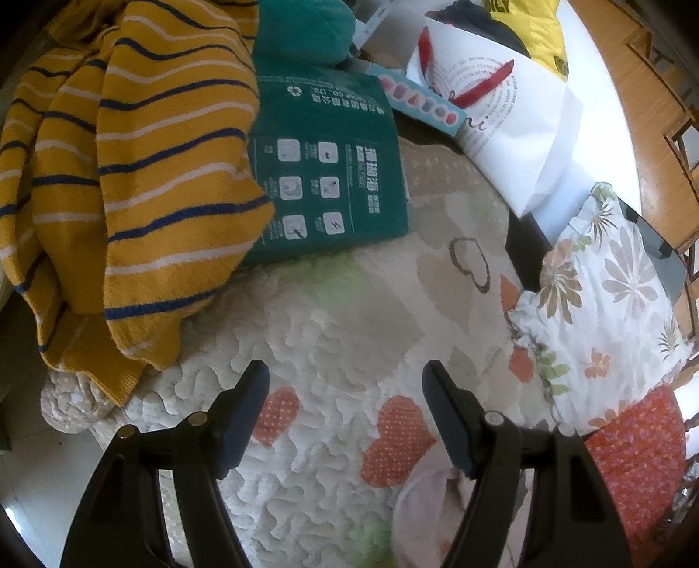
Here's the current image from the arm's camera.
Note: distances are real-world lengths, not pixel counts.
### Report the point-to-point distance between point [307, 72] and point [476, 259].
382mm

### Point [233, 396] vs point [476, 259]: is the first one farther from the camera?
no

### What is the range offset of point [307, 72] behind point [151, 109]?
120mm

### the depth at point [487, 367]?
333mm

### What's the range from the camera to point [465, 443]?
67mm

